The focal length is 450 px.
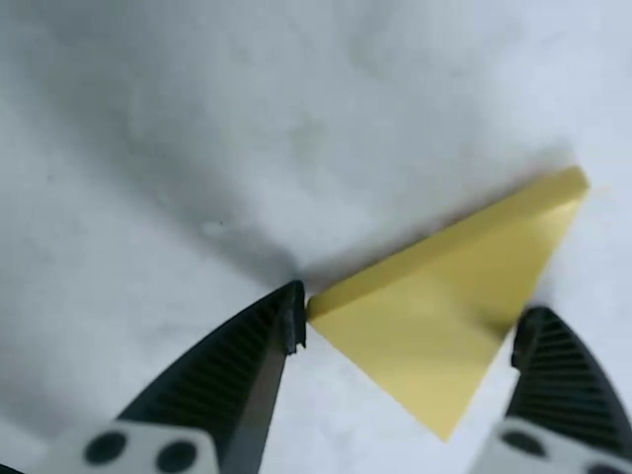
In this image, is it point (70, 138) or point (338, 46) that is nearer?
point (338, 46)

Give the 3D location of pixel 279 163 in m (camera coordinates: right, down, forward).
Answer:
(-0.008, -0.016, 0.110)

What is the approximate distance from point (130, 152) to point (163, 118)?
1.5 cm

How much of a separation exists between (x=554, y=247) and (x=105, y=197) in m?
0.117

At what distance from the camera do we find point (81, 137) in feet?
0.373

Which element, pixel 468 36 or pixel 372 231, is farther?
pixel 372 231

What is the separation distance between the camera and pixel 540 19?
81 millimetres

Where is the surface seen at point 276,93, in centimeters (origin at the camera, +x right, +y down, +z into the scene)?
(-0.8, -3.0, 9.8)

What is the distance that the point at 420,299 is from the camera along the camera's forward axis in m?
0.124

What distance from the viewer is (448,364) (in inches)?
5.54

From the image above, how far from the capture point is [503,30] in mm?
84

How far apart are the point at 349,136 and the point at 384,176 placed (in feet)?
0.044

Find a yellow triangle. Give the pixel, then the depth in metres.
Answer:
(449,327), 0.130 metres

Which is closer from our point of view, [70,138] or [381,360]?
[70,138]

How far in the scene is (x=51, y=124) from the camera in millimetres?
112

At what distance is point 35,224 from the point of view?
136 millimetres

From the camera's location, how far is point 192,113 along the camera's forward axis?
0.105m

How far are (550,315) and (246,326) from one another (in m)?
0.078
